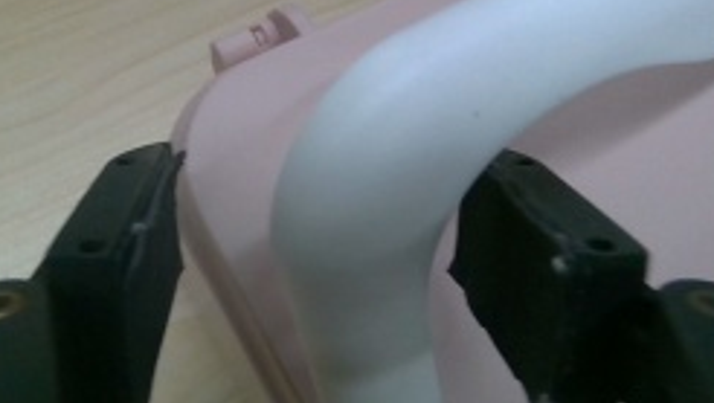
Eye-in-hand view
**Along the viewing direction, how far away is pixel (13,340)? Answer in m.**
It's roughly 0.059 meters from the lens.

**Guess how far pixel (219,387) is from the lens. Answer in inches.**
9.8 inches or so.

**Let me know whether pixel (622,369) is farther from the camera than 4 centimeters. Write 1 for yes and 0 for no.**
1

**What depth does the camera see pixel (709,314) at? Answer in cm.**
Maybe 7.2 centimeters.

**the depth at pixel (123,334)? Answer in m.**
Pixel (123,334) sits about 0.072 meters away.

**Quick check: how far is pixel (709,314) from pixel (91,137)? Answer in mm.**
About 233 millimeters, straight-line.

